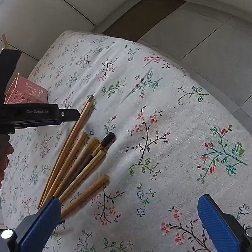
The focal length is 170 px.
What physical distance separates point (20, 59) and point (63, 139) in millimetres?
923

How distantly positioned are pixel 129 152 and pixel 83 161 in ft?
0.256

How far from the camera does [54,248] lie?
213mm

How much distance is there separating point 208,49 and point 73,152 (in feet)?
1.939

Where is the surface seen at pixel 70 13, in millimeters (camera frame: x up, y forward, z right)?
(708, 840, -338)

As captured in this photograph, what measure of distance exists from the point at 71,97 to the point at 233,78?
1.569 ft

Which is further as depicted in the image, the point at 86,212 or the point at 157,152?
the point at 86,212

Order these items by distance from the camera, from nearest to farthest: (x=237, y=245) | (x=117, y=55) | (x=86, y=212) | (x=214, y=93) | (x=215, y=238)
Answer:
(x=237, y=245)
(x=215, y=238)
(x=86, y=212)
(x=117, y=55)
(x=214, y=93)

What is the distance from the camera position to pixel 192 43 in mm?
597

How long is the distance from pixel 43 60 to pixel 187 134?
0.622 meters

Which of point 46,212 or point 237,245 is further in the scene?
point 46,212

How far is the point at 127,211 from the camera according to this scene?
167 mm

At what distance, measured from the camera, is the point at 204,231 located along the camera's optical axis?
0.373 feet

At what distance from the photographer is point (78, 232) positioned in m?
0.196

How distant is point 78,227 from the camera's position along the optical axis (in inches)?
7.85

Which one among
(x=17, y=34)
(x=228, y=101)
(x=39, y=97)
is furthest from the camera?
(x=17, y=34)

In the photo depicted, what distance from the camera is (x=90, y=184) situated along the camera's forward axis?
8.37 inches

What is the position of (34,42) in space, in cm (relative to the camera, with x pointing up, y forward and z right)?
(53.8, 85.0, -55.9)

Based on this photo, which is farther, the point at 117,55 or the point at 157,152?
the point at 117,55

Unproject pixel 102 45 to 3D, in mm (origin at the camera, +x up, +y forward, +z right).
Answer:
(176, 339, -50)

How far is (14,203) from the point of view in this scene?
14.22 inches

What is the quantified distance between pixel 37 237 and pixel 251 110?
534mm

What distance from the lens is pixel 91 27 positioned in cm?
97.2
